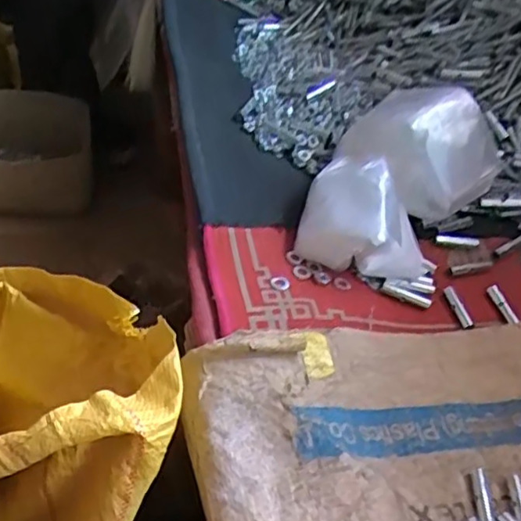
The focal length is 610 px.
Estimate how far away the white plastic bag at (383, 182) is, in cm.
56.4
